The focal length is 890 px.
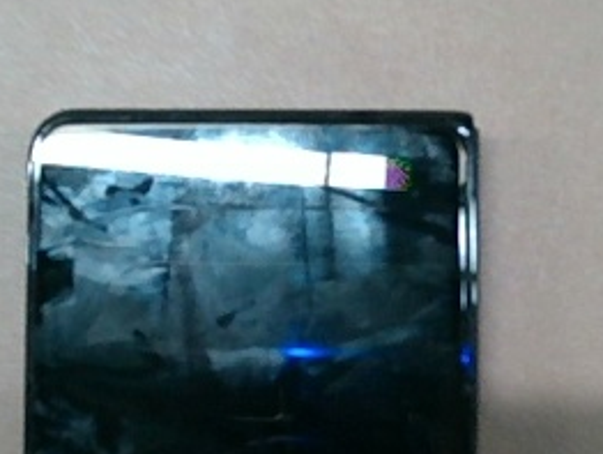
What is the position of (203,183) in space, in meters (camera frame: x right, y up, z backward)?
(-0.015, 0.007, -0.140)

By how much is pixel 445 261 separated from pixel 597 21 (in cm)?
5.1

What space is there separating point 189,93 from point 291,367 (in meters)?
0.051

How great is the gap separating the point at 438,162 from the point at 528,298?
0.030 metres

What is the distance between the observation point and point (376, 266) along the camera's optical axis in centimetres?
13.8

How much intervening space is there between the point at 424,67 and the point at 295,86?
0.022 metres

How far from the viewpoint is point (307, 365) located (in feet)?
0.450

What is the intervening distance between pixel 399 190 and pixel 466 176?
0.035ft

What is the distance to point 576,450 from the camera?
148 mm

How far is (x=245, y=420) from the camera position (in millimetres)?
137

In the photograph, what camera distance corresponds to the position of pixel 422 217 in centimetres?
13.9

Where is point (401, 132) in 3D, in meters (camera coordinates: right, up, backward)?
(0.016, 0.015, -0.140)

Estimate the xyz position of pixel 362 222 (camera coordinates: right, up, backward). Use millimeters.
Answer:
(10, 1, -139)

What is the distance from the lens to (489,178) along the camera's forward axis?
152 millimetres

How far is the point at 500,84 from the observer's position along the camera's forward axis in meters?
0.153

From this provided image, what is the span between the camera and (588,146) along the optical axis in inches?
5.96

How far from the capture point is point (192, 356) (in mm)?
138

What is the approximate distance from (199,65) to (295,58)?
17 mm
